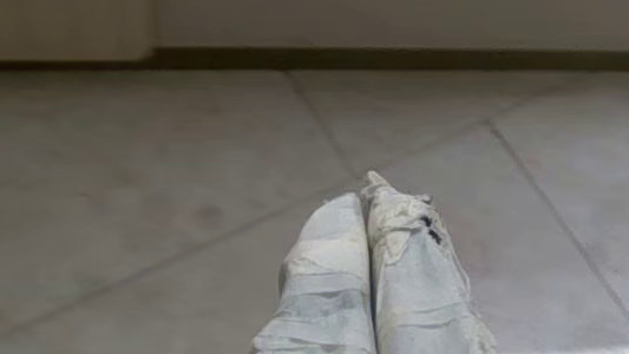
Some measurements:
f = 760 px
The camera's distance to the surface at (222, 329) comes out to 73.7 centimetres.
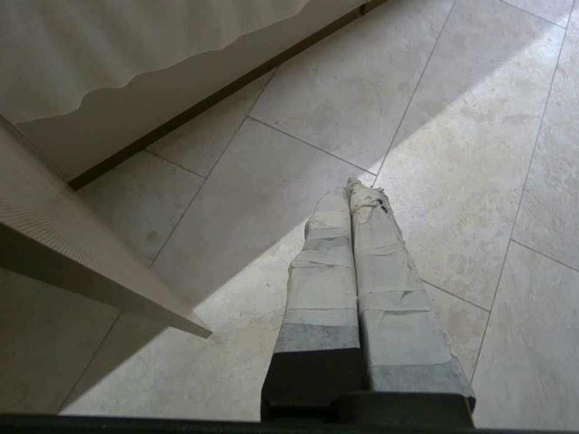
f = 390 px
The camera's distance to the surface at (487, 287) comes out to 81.4 centimetres.
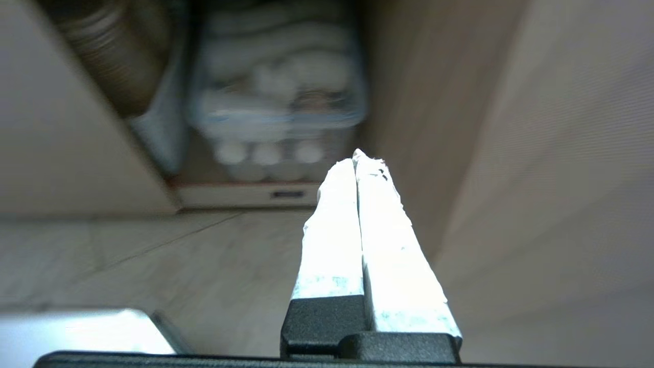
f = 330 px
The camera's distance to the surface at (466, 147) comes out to 31.0 centimetres.
